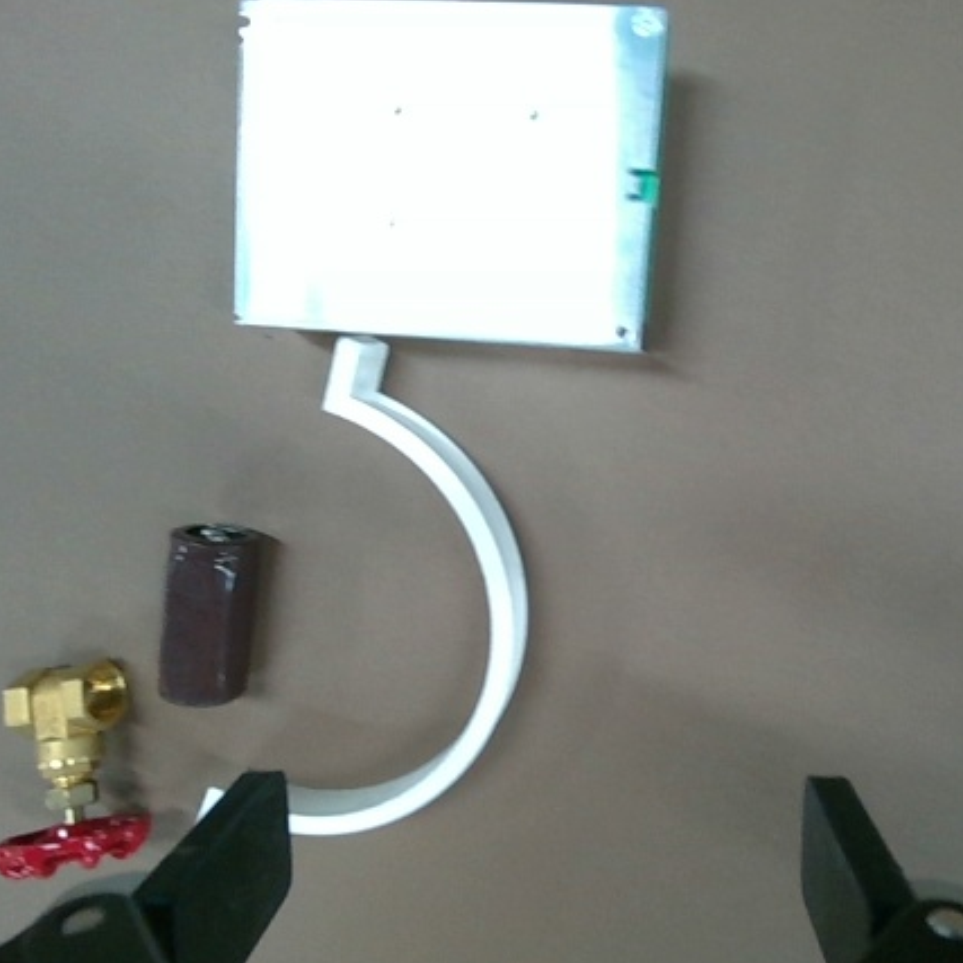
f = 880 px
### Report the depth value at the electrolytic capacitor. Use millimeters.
309 millimetres

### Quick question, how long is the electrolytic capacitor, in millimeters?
65 millimetres

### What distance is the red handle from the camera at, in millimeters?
309 millimetres

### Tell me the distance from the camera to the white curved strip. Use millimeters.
294 millimetres

